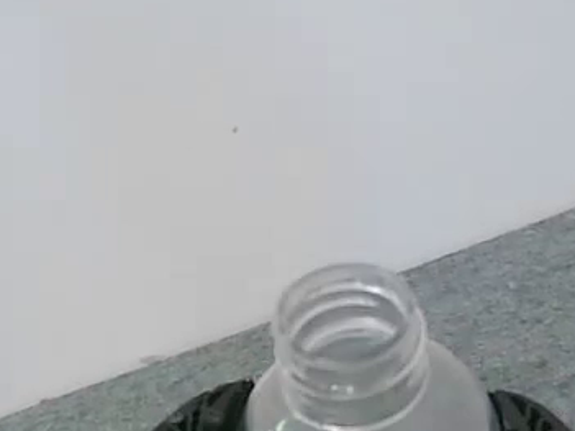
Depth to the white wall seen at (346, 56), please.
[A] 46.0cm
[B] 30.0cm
[A]

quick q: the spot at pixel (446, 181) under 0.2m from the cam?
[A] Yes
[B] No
[B]

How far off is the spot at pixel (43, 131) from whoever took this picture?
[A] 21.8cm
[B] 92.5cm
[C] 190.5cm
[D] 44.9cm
[D]

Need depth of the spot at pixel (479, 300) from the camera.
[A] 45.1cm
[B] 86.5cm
[A]

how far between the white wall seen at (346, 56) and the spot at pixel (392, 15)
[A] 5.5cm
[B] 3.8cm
[B]

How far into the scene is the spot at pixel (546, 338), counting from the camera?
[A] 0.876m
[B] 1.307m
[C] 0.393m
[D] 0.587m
[C]

